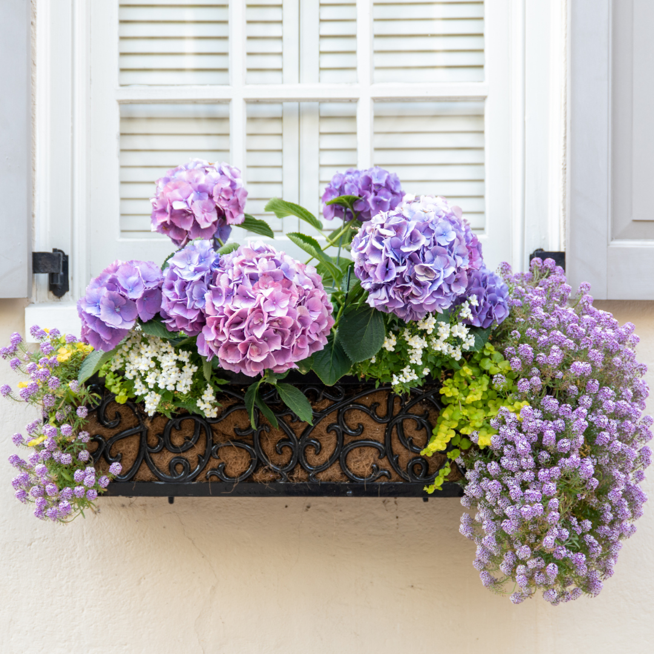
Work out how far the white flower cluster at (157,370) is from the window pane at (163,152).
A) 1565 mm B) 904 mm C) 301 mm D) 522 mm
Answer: D) 522 mm
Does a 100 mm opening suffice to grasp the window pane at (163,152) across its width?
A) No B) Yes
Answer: A) No
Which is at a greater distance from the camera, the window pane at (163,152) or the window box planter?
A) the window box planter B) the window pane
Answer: B) the window pane
